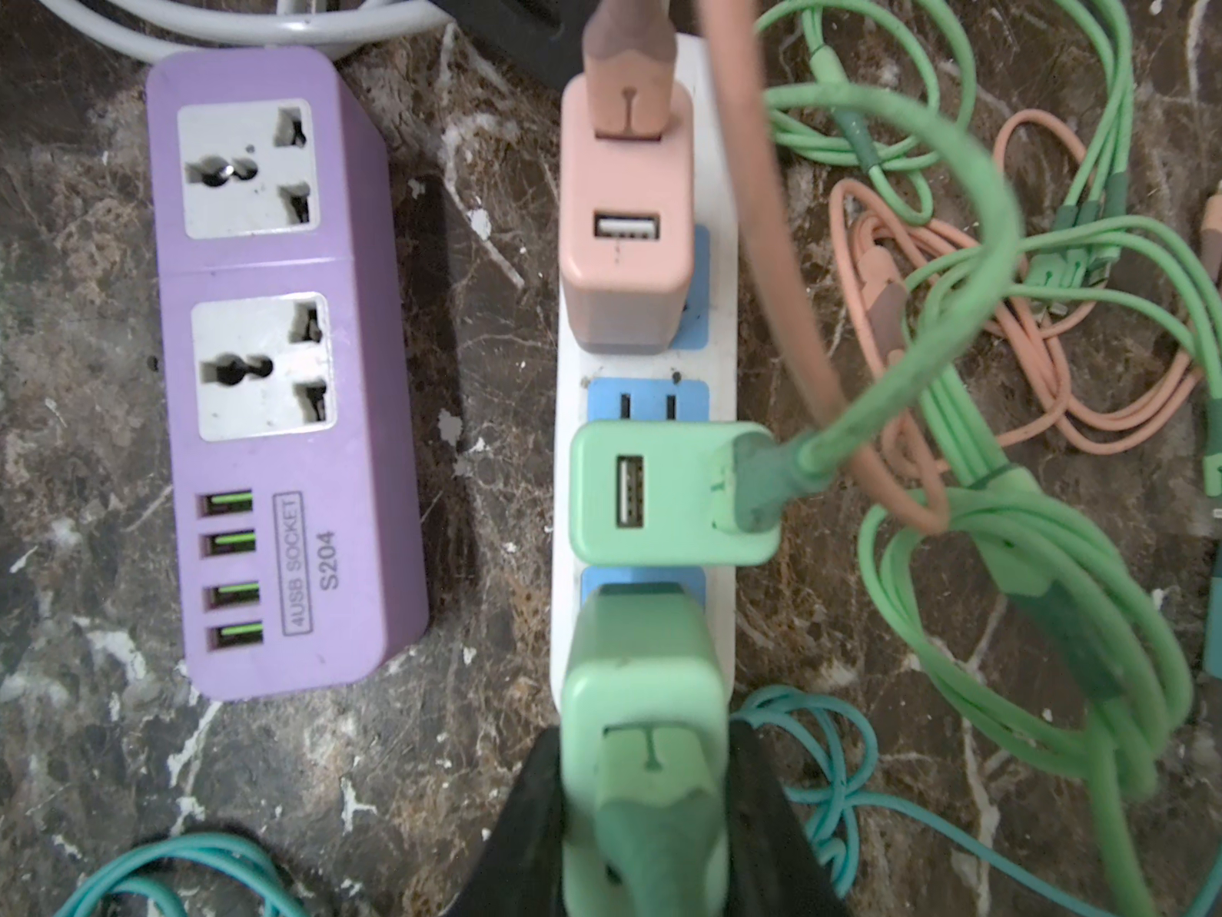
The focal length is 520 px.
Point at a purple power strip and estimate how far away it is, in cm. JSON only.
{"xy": [274, 232], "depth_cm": 13.5}
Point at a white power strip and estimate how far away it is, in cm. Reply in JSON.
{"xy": [710, 363], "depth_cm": 14.4}
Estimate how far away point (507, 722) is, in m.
0.16
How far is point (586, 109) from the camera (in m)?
0.10
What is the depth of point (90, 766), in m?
0.15
